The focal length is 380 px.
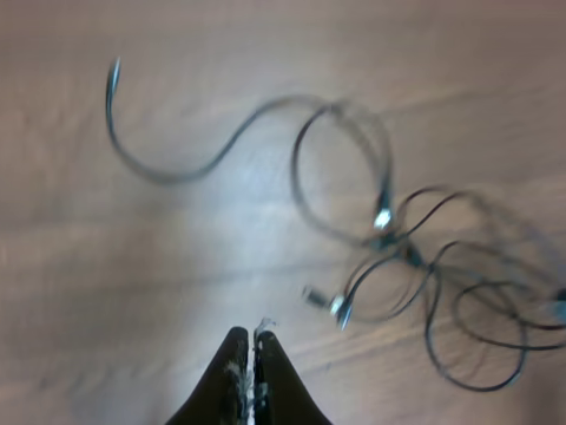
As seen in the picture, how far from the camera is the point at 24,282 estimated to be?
1.274 feet

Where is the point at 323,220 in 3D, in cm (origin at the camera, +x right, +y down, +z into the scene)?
(4.8, 0.9, 46.5)

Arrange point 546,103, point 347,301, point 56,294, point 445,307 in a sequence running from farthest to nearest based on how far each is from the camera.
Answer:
point 546,103
point 445,307
point 347,301
point 56,294

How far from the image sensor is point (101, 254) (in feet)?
1.335

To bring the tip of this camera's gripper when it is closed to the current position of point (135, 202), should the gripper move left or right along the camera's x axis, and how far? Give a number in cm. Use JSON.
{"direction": "left", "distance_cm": 15.7}

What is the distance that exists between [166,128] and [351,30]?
257 millimetres

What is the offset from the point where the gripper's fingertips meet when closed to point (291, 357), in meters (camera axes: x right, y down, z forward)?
(0.017, 0.137, 0.360)

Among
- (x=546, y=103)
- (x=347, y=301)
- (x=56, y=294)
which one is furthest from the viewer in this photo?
(x=546, y=103)

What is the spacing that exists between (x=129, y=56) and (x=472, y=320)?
1.739 ft

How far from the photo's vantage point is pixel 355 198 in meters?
0.475

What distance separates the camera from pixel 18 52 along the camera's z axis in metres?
0.390

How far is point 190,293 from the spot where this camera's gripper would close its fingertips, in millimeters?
352

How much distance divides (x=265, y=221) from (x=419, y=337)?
245 mm

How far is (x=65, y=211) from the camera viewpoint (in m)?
0.399

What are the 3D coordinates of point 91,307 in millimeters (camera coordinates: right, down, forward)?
(-210, 104, 404)

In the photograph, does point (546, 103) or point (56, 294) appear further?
point (546, 103)

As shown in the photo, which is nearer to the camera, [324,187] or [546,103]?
[324,187]

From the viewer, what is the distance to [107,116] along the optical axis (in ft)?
1.346

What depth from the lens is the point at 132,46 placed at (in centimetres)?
41.7

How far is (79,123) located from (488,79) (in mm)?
511

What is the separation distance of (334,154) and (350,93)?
0.078 m

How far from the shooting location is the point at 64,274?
398mm

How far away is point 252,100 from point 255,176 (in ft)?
0.290

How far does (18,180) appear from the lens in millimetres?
388

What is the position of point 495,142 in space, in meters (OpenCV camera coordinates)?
(0.279, -0.092, 0.521)

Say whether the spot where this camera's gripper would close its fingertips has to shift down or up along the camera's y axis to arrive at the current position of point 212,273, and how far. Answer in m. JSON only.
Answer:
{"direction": "down", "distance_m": 0.035}

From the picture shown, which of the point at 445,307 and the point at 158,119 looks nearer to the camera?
the point at 158,119
